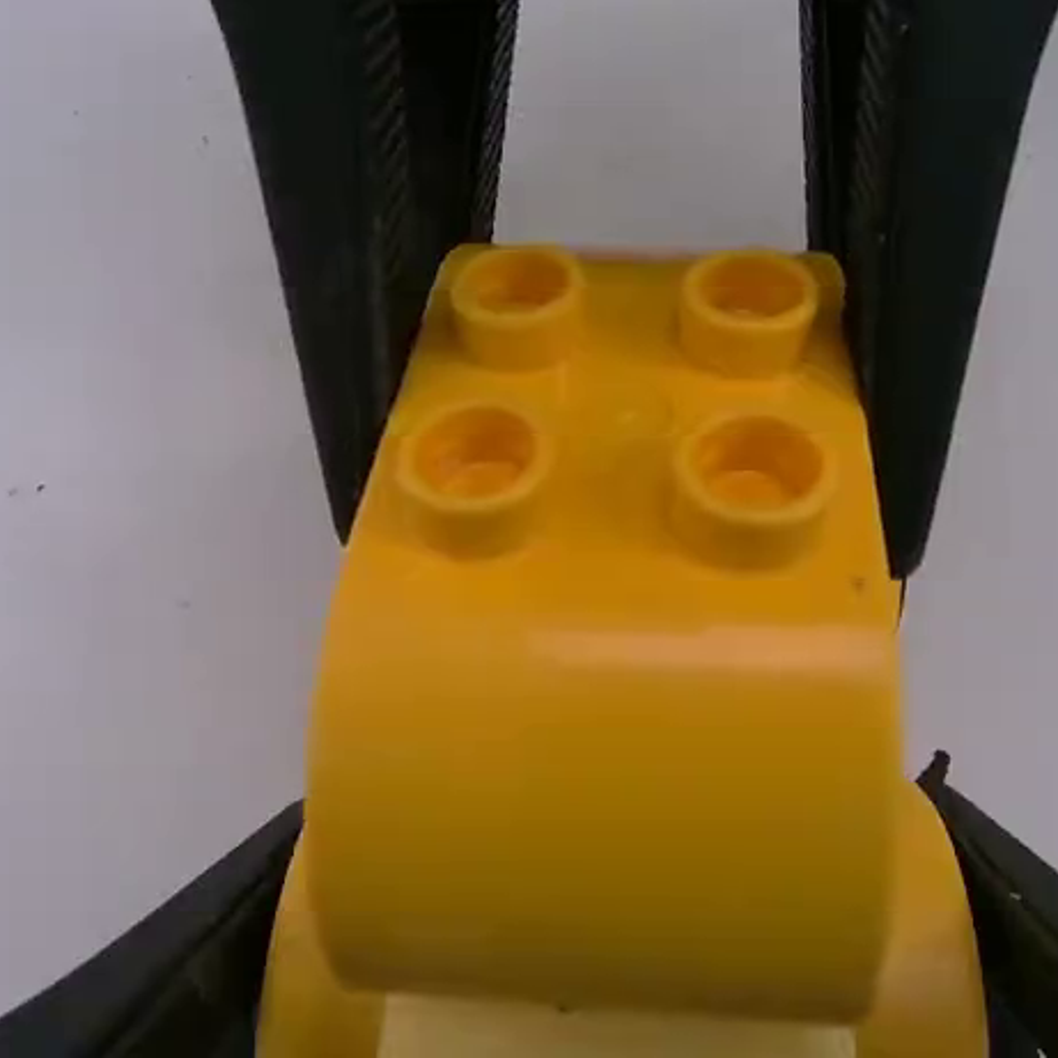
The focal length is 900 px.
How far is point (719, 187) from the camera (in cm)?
17.6
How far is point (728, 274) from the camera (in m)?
0.07
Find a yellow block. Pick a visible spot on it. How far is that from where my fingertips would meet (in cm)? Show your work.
Where the fingertips would meet: pixel (620, 841), depth ≈ 9.5 cm
Yellow block: pixel (609, 760), depth ≈ 5.0 cm
Forward = object depth - fingertip depth = 5.0 - 9.5 = -4.5 cm
Right of the fingertips ≈ -0.1 cm
Down from the fingertips ≈ -2.1 cm
Distance = sqrt(forward^2 + right^2 + down^2) = sqrt((-4.5)^2 + (-0.1)^2 + (-2.1)^2) = 5.0 cm
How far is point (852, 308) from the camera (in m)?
0.06
